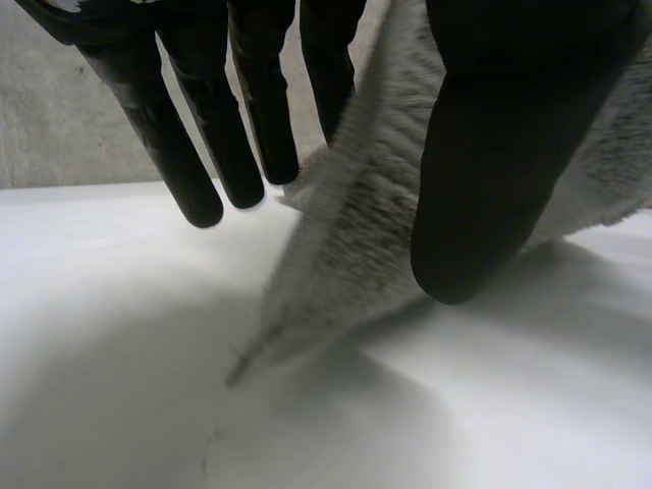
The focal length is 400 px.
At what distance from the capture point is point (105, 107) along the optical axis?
549 mm

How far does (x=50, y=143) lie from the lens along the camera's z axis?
1.698 ft

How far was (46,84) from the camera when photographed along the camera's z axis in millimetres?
501

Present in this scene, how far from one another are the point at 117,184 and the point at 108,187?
0.072 feet

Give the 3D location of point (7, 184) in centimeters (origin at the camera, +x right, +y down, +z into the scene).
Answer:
(-40.3, -8.0, 50.0)

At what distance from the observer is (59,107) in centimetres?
51.5

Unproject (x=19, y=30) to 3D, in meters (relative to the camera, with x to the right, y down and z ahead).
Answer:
(-0.366, -0.260, 0.474)

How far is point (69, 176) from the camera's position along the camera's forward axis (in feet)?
1.772

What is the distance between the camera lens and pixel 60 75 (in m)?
0.509

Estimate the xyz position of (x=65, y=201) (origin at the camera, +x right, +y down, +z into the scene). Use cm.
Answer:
(-30.8, -5.5, 46.7)

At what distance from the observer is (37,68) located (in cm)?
49.2

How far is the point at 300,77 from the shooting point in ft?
2.421

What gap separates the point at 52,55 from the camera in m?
0.498
